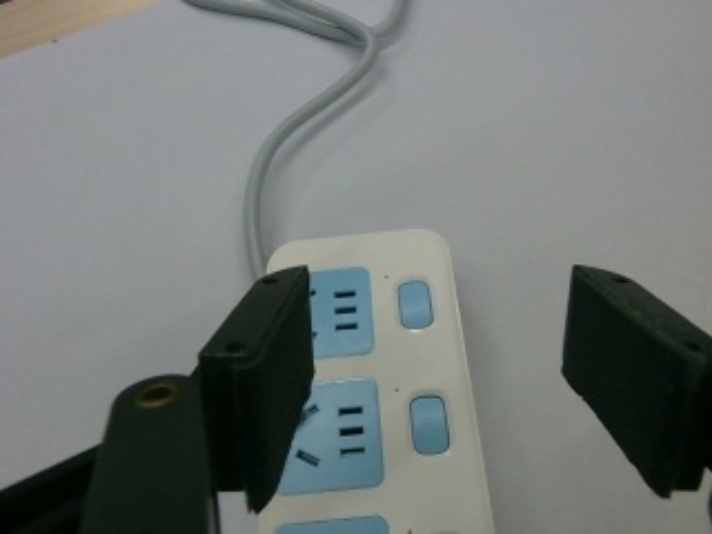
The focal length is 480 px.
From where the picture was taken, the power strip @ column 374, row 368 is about 6 in away.
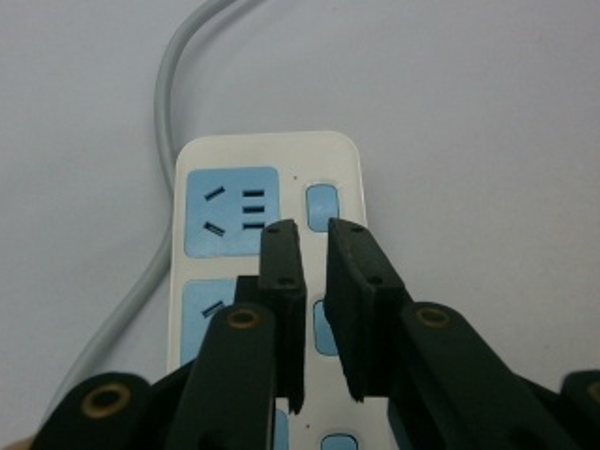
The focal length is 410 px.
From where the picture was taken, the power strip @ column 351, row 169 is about 6 in away.
